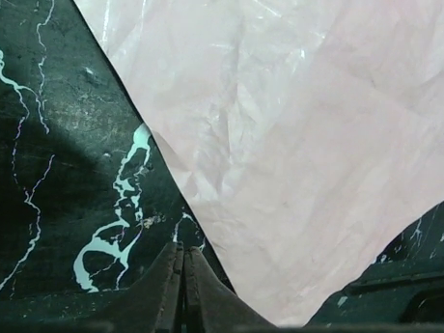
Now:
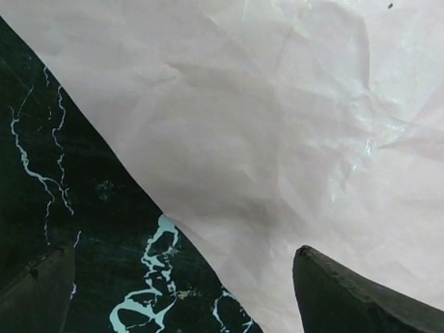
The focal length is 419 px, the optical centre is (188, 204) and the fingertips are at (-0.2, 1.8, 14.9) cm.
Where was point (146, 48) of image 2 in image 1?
out of view
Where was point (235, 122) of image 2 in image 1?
[209, 26]
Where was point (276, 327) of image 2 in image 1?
[227, 242]
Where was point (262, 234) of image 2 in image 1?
[223, 142]
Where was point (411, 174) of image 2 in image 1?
[324, 78]
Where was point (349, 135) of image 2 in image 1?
[290, 41]
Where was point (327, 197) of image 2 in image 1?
[274, 100]
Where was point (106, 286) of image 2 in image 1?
[74, 223]
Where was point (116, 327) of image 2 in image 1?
[79, 278]
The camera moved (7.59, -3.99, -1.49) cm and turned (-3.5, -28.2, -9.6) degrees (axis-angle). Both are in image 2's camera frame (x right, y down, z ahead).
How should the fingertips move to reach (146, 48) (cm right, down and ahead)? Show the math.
Same point in image 1: out of view, so can't triangulate
Estimated depth ~ 13.0 cm
Right of the camera = (x - centre x) * depth / focal length = (146 - 188) * 13.0 / 419 = -1.3 cm
Down from the camera = (y - centre y) * depth / focal length = (48 - 204) * 13.0 / 419 = -4.8 cm
Offset = (right, down, depth) - fingertips = (-1.3, -4.8, 13.0) - (-0.2, 1.8, 14.9) = (-1.1, -6.6, -1.9) cm
Would closing now pinch that exact spot? no
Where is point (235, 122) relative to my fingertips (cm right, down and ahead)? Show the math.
Same point in image 1: (209, 26)
Lens distortion: small
Without the rotation = (209, 26) rotated by (3.5, 28.2, 9.6) degrees = (486, -16)
Parallax in x = 486 - 235 = 251 px
Pixels from centre = 486 - 188 = 298 px
Depth = (focal length * move right - pixels from centre * move ahead) / parallax = (419 * 7.59 - 298 * (-1.49)) / 251 = (3180.21 - (-444.02)) / 251 = 3624.23 / 251 = 14.4 cm
Right of the camera = (x - centre x) * depth / focal length = (235 - 188) * 14.4 / 419 = 1.6 cm
Down from the camera = (y - centre y) * depth / focal length = (122 - 204) * 14.4 / 419 = -2.8 cm
Offset = (right, down, depth) - fingertips = (1.6, -2.8, 14.4) - (-0.2, 1.8, 14.9) = (1.8, -4.6, -0.5) cm
Would closing now pinch that exact spot? no
